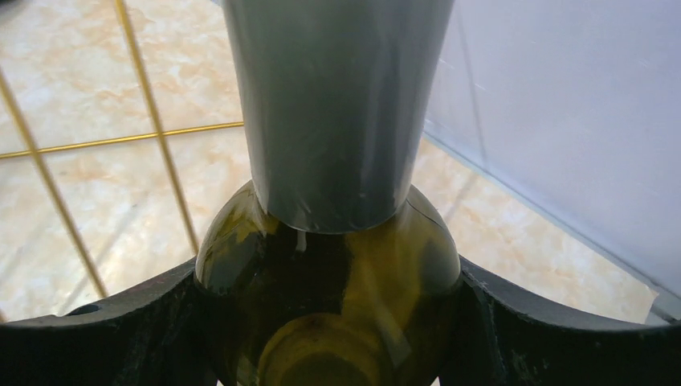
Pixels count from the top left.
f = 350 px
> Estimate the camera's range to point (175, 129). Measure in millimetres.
Around 377 mm.
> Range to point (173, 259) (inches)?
Maybe 13.2 in.
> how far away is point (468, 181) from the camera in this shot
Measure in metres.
I'd say 0.371 m.
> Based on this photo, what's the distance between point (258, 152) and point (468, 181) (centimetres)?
About 33.7 cm, straight-line.
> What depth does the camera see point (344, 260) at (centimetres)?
Somewhere near 7.7 cm.
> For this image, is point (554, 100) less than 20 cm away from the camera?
no
